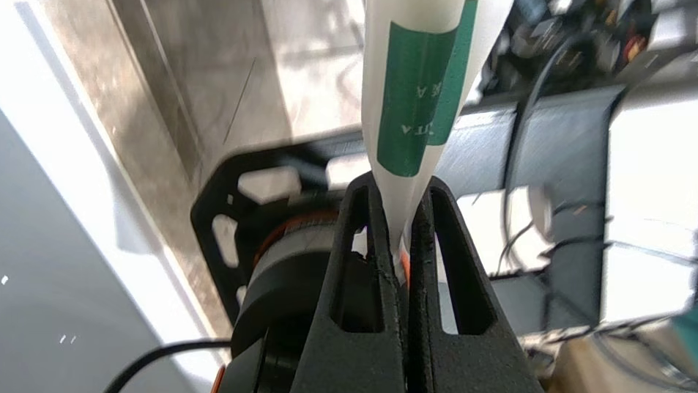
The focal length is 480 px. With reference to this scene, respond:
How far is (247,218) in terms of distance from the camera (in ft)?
0.872

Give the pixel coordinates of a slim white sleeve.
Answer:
(426, 35)

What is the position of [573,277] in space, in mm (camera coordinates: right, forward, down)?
(133, 276, 48)

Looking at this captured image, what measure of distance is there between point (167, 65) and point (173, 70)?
0.66 inches

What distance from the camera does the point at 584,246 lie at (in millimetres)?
267

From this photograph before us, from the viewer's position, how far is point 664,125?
0.232m

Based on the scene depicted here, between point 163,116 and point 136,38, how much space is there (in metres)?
0.079

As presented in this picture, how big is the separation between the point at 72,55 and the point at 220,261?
287 millimetres

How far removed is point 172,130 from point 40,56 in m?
0.131

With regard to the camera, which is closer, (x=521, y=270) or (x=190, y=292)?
(x=521, y=270)

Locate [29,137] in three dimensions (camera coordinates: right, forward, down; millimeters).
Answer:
(-316, 478, -58)

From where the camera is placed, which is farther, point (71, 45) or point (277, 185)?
point (71, 45)

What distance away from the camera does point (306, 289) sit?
19.7 centimetres

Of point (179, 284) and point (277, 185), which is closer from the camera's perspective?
point (277, 185)

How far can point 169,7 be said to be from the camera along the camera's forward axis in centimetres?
54.4

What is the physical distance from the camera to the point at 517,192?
258 millimetres

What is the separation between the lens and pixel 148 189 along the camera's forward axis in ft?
1.771

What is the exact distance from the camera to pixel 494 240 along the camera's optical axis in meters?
0.272
